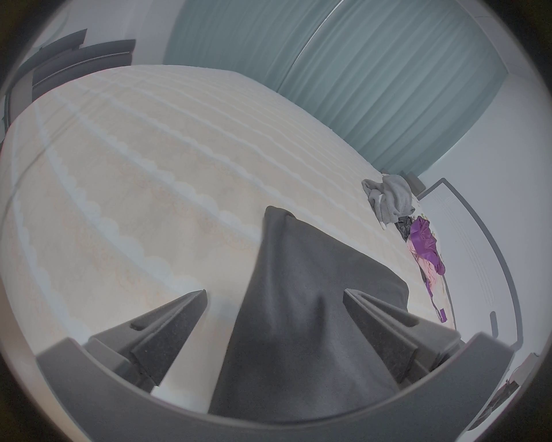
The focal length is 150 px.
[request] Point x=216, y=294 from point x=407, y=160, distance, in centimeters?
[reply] 188.2cm
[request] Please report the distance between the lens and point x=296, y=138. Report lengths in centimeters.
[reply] 39.0cm
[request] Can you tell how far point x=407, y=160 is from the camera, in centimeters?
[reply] 115.4cm
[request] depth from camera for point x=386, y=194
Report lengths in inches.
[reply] 14.9in
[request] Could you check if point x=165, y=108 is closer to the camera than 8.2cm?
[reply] no
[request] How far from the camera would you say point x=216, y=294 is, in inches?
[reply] 4.1in
